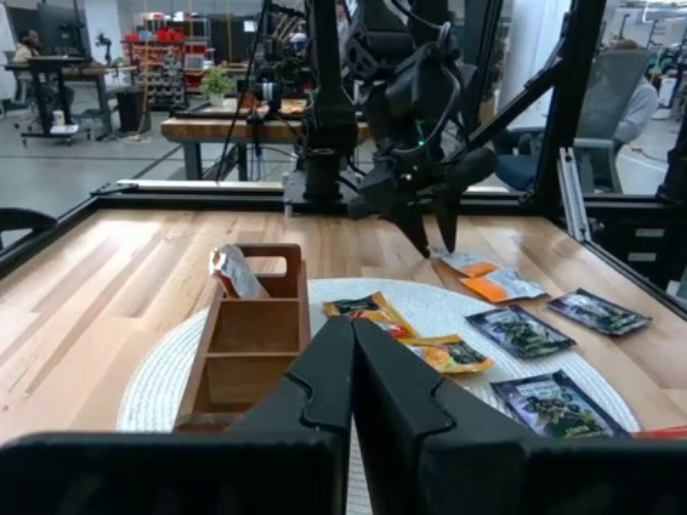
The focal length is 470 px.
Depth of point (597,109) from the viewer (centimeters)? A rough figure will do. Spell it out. One hundred fifty-seven centimetres
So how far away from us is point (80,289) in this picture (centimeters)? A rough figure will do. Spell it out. Forty-eight centimetres
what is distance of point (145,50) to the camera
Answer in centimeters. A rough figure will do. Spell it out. Three hundred sixty-five centimetres
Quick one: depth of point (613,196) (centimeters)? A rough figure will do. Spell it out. Seventy-seven centimetres
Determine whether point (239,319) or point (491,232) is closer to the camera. Point (239,319)
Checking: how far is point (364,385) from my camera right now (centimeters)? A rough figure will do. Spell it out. Eight centimetres
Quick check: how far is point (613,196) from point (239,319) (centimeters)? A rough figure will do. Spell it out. Sixty-seven centimetres
